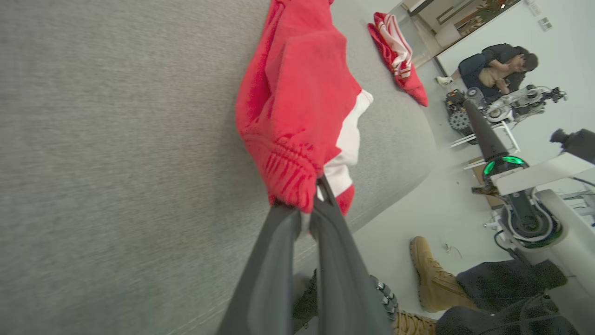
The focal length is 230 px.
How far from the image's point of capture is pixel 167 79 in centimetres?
15.4

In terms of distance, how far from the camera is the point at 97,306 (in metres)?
0.106

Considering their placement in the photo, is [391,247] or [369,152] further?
[391,247]

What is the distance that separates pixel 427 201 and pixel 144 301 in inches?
56.28

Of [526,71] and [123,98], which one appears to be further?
[526,71]

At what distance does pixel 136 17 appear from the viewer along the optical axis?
15.3 centimetres

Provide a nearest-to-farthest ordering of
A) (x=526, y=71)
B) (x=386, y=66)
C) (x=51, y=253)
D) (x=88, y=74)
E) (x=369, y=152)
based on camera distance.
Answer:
1. (x=51, y=253)
2. (x=88, y=74)
3. (x=369, y=152)
4. (x=386, y=66)
5. (x=526, y=71)

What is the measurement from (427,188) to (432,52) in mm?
3402

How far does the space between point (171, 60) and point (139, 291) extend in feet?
0.489

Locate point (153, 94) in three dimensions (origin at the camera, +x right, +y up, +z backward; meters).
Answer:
(-0.094, 0.042, -0.145)

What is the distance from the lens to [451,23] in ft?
12.335

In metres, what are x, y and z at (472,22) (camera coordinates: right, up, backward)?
(2.758, 2.153, -3.433)

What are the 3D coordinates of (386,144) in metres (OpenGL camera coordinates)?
(0.142, 0.023, -0.362)

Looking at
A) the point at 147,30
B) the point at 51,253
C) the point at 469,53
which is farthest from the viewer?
the point at 469,53

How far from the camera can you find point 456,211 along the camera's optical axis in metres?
1.516

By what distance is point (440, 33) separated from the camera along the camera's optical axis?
12.703 ft

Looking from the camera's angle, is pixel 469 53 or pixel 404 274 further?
pixel 469 53

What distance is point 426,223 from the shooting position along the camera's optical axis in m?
1.171

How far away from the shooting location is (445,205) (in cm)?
143.2

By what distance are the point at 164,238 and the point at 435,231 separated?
139.2cm

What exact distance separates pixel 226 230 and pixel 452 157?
7.592 ft

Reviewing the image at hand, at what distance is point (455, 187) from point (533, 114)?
171.7cm

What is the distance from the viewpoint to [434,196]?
1369 millimetres
